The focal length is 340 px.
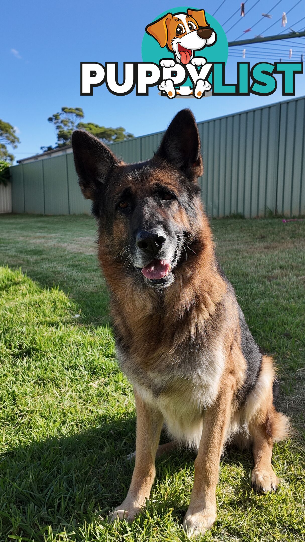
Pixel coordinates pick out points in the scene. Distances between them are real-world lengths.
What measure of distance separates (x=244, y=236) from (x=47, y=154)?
43738mm

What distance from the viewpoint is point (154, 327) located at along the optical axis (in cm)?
199

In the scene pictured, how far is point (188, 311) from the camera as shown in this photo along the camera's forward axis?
1.94 metres

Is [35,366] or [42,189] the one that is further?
[42,189]

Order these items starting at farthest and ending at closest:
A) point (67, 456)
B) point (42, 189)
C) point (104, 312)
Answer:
1. point (42, 189)
2. point (104, 312)
3. point (67, 456)

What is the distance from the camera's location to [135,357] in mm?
1947

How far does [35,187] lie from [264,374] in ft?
82.4

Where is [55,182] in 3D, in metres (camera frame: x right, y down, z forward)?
(-6.30, -5.75, 22.39)

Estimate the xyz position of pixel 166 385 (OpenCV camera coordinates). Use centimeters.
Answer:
(8, 62, 185)

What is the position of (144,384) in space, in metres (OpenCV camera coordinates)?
(-0.05, 0.62, 1.90)

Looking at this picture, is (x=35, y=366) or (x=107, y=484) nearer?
(x=107, y=484)

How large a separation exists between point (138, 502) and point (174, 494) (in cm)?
21

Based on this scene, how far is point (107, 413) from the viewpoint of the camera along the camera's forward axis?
2570mm

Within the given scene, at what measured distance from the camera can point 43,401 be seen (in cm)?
269

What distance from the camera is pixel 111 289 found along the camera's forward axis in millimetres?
2215

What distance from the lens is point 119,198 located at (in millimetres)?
2217

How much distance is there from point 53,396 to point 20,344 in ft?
3.05

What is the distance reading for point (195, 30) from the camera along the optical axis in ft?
34.6

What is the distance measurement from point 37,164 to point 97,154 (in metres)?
23.9

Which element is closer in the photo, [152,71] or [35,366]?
[35,366]

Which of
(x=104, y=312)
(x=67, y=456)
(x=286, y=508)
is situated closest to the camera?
(x=286, y=508)

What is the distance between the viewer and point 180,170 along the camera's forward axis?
2.30 metres

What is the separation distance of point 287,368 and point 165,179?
2053 millimetres
